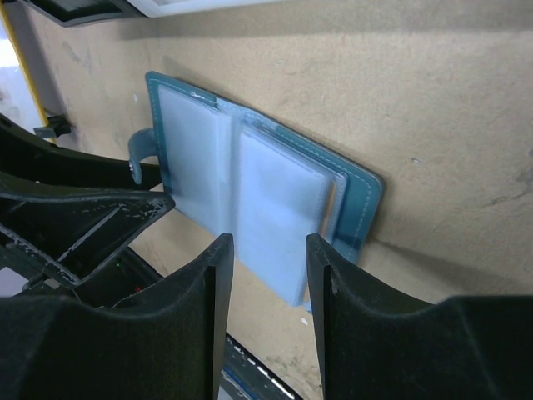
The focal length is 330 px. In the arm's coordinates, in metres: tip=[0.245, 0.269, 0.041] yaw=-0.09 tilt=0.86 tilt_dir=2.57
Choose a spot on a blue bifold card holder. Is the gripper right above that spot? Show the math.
Blue bifold card holder: pixel (248, 178)
Going straight down, the gripper lands at: (295, 223)
Offset right in the image ~ -0.032 m
Offset up in the image ~ 0.013 m
Image right, in the arm's axes = (cos(yaw), sin(yaw)) = (cos(-0.09), sin(-0.09)) = (0.996, -0.090)
Image up, in the arm's axes = (-sin(yaw), cos(yaw)) = (0.090, 0.996)
Move = offset right * image right + offset up * image up = -0.032 * (0.996, -0.090) + 0.013 * (0.090, 0.996) = (-0.031, 0.016) m
Target = tip + move = (0.245, 0.269) + (-0.031, 0.016) = (0.214, 0.285) m
Distance to move = sqrt((-0.031)**2 + 0.016**2) = 0.035 m
Lined up (within 0.02 m)? 0.035 >= 0.02, so no
